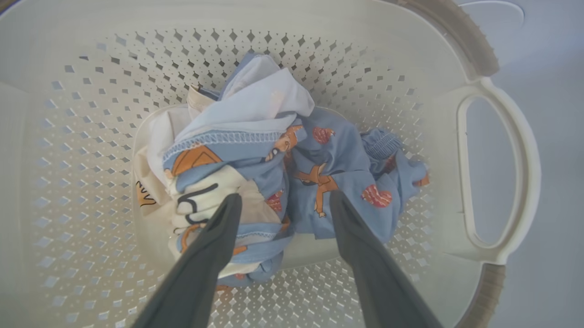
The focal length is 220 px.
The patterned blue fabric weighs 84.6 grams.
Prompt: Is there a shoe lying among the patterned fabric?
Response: No, there isn't.

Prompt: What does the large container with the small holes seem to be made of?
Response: It seems to be made of plastic.

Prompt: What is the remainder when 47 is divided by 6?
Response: The remainder is 5.

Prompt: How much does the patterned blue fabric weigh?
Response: The patterned blue fabric weighs 84.6 grams.

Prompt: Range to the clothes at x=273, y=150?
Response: Approximately 134 mm

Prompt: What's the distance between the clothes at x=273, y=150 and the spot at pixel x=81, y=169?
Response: Approximately 130 mm

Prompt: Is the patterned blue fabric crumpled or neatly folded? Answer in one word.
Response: Crumpled

